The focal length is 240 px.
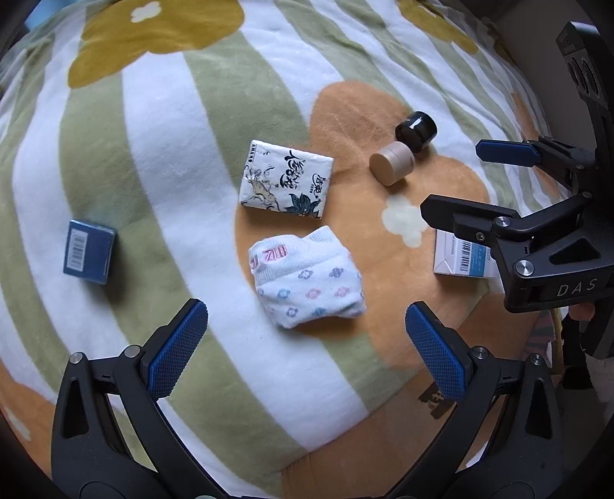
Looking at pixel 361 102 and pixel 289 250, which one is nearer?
pixel 289 250

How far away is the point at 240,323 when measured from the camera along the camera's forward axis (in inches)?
6.18

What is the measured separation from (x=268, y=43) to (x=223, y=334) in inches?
11.04

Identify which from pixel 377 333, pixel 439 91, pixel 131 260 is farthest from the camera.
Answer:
pixel 439 91

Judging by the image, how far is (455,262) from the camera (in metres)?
0.178

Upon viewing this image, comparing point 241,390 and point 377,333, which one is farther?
point 377,333

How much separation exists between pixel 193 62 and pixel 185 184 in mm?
128

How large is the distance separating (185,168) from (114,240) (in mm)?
79

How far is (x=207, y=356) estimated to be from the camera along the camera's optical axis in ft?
0.482

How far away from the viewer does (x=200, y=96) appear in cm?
15.9

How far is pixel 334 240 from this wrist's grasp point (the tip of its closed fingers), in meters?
0.047

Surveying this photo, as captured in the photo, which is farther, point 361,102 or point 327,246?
point 361,102

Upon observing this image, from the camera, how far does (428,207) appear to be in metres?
0.113

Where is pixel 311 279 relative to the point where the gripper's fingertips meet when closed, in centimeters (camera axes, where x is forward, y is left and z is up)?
(1.3, -0.3, 1.0)

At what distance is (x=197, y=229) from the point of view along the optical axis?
159 mm

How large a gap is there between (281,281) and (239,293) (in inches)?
1.48

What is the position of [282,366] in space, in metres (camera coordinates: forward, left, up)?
(0.158, 0.019, -0.096)

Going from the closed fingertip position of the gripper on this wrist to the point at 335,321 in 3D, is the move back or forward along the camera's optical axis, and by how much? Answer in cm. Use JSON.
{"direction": "forward", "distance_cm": 4.3}

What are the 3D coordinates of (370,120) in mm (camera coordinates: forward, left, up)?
(207, -62, 115)

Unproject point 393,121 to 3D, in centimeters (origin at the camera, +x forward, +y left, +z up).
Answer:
(21.6, -9.0, 12.2)

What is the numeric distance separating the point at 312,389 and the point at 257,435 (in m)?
0.066

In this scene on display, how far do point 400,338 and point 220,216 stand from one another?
0.582 feet

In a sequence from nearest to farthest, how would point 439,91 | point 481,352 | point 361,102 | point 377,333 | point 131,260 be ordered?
point 481,352, point 131,260, point 377,333, point 361,102, point 439,91

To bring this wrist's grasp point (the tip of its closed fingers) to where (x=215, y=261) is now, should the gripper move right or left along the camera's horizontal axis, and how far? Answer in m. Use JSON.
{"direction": "left", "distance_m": 0.065}

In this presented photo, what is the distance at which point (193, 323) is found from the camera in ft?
0.303

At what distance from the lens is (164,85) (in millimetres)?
149

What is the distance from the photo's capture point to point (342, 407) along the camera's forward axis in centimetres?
16.1
